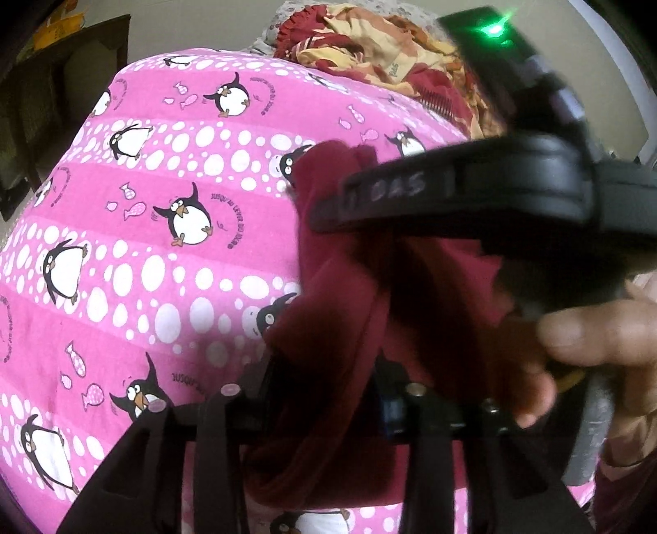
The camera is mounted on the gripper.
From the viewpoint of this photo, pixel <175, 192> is 17 centimeters away.
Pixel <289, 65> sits 22 centimeters from the camera.
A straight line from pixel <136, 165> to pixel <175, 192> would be 6 centimeters long.
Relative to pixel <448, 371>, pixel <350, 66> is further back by 19 centimeters.
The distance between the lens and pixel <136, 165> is 17 centimeters.
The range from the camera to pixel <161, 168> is 17 centimeters.
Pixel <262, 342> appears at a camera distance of 15 centimeters.
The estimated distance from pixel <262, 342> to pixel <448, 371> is 12 centimeters.
